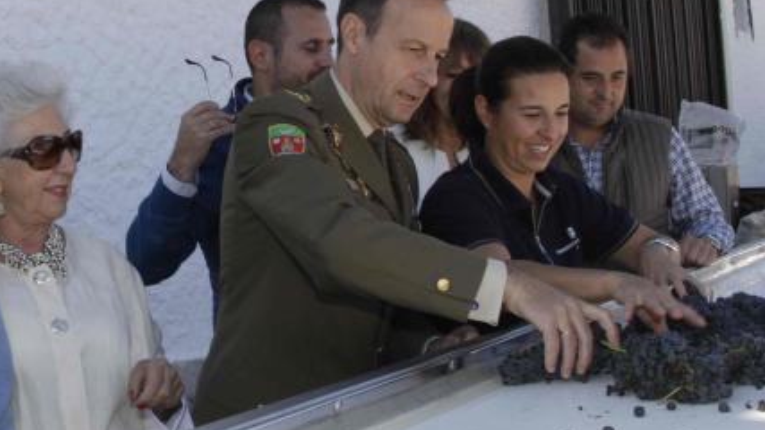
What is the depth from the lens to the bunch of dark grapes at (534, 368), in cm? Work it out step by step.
Opposite edges: (497, 369), (618, 351)
Real size across the line of sight ≈ 20.6 cm
Apparent size = √((618 − 497)² + (369 − 351)²) = 122 px
Focal length ≈ 1260 px
Distance from the camera = focal length × real size / apparent size = 1260 × 20.6 / 122 = 212.8 cm
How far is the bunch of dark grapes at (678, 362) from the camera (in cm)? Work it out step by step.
Opposite edges: (611, 362), (728, 371)
Real size across the line of sight ≈ 17.9 cm
Apparent size = √((728 − 611)² + (371 − 362)²) = 117 px
Distance from the camera = focal length × real size / apparent size = 1260 × 17.9 / 117 = 192.8 cm
